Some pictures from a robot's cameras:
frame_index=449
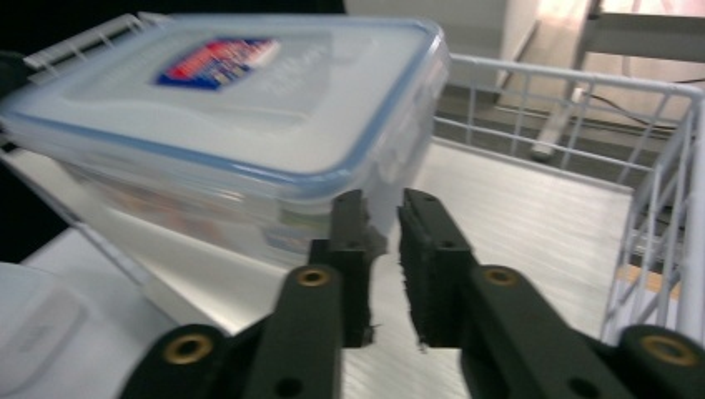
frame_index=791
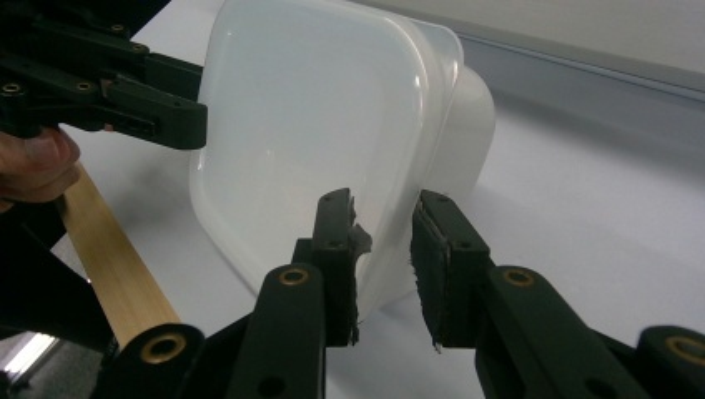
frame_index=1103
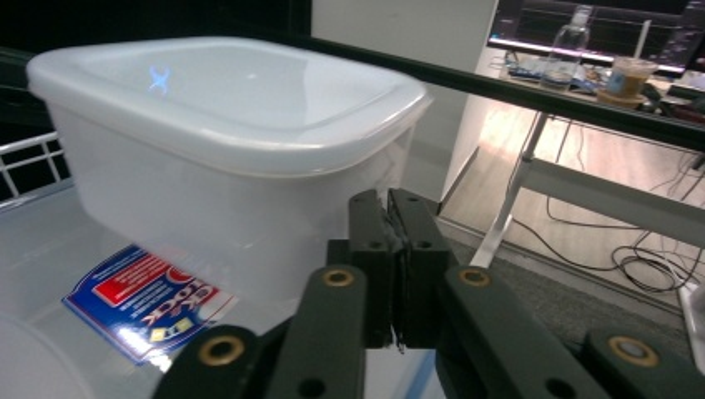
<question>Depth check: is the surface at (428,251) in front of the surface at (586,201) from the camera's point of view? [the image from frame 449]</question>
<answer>yes</answer>
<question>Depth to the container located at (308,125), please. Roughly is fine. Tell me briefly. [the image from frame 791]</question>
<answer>Maybe 0.13 m.</answer>
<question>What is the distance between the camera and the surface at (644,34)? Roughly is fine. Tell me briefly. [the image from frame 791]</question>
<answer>Around 0.18 m.</answer>
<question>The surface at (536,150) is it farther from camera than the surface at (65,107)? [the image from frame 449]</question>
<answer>yes</answer>
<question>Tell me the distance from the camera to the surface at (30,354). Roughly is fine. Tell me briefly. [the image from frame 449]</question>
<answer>0.36 m.</answer>
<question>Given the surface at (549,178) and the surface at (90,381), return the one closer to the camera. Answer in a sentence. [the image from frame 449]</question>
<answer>The closer one is the surface at (549,178).</answer>
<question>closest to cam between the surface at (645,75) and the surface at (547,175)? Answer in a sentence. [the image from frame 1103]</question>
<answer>The surface at (645,75) is in front.</answer>
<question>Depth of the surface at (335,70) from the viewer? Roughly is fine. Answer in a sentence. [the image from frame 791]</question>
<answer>I'd say 0.12 m.</answer>
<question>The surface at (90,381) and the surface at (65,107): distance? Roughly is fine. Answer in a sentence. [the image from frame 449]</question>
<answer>I'd say 0.30 m.</answer>
